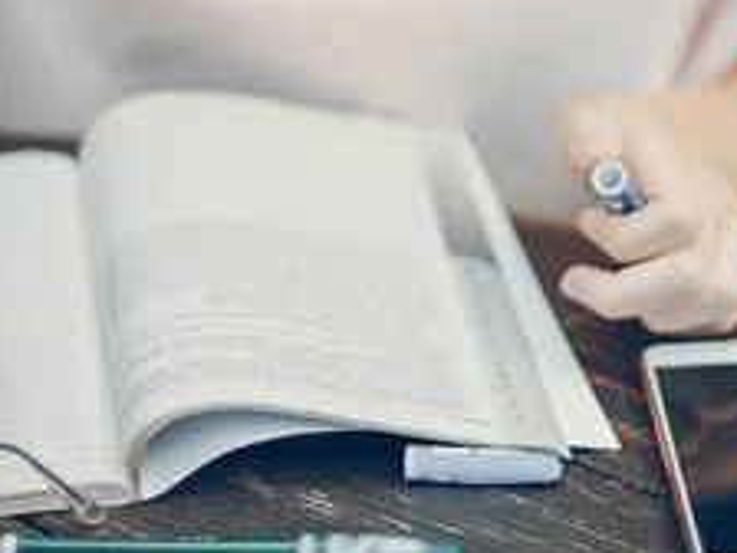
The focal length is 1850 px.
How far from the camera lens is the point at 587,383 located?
0.87m

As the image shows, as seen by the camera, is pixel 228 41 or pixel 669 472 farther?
pixel 228 41

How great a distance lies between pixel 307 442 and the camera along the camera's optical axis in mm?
822

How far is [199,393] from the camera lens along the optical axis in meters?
0.79

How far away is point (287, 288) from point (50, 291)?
0.40ft

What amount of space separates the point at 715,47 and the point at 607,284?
0.32 m

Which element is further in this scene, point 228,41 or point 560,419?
point 228,41

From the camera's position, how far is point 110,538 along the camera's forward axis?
0.77 meters

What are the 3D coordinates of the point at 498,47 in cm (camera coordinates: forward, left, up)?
(108, -8, 13)

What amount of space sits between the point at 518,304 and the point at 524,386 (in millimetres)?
74

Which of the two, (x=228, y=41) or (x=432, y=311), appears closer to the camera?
(x=432, y=311)

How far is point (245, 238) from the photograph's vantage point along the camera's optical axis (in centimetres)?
91

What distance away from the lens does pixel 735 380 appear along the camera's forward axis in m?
0.87

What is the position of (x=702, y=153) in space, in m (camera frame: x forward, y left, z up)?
(1.04, -0.19, 0.07)

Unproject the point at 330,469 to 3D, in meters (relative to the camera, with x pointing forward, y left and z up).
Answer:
(0.81, 0.02, -0.08)

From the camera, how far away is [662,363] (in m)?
0.88

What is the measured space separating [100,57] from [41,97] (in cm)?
5

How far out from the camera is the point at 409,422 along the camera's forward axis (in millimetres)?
803

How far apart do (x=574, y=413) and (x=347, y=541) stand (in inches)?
5.9

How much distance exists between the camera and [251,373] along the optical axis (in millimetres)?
808

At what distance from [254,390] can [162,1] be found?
35cm
